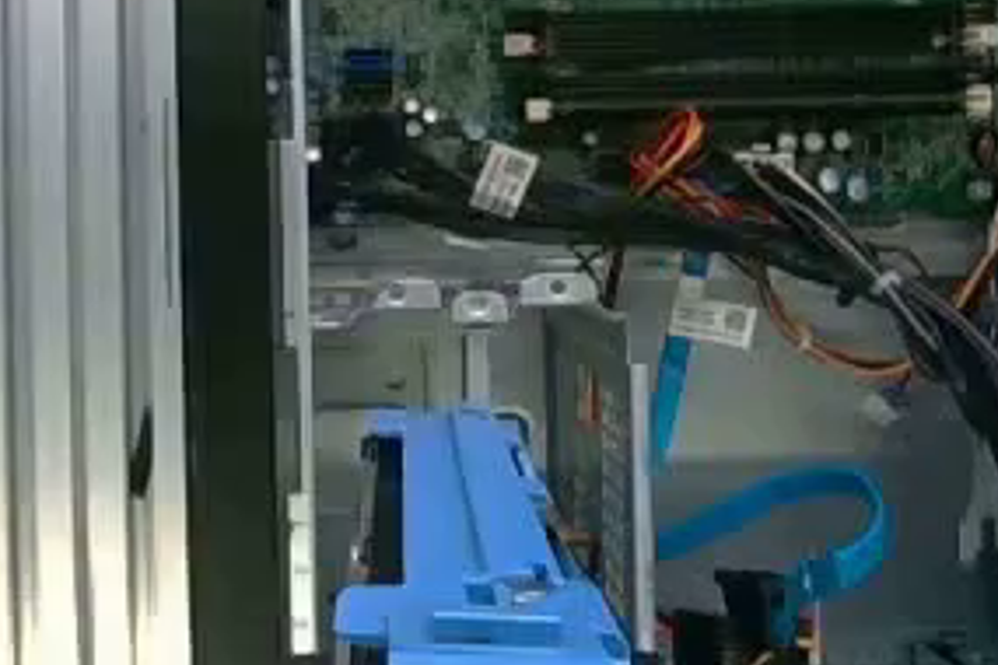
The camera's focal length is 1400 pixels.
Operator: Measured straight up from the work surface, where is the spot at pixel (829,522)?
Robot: Roughly 0 millimeters
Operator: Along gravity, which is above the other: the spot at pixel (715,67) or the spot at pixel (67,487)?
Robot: The spot at pixel (715,67)
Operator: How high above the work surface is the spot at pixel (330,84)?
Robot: Roughly 21 millimeters
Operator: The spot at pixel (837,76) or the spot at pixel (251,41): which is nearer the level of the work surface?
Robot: The spot at pixel (837,76)
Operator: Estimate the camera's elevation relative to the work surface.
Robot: Roughly 469 millimeters
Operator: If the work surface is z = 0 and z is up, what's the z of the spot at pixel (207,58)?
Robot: Roughly 176 millimeters
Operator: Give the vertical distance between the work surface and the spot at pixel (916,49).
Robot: Roughly 25 millimeters
